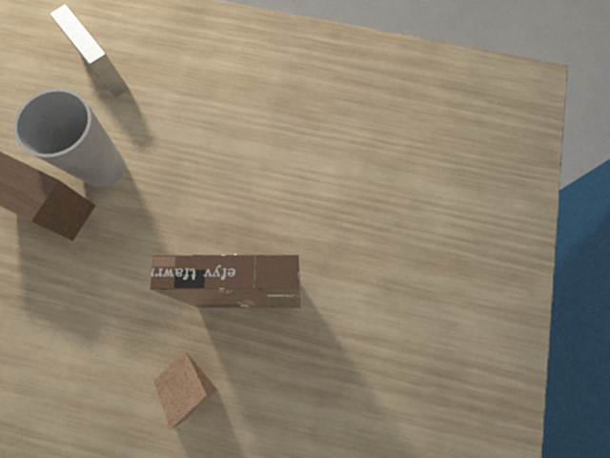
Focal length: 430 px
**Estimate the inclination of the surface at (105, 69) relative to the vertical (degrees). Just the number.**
0

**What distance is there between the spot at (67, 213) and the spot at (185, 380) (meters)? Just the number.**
0.212

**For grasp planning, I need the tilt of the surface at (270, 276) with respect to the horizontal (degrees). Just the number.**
0

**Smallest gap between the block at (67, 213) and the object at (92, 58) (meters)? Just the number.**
0.126

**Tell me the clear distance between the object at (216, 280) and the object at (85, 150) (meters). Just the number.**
0.146

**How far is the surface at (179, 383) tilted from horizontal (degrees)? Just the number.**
45

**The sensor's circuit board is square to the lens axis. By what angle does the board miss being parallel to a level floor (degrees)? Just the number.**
16

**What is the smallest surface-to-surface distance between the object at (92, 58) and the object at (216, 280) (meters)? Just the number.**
0.255

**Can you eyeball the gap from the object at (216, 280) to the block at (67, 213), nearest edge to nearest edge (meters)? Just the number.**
0.150

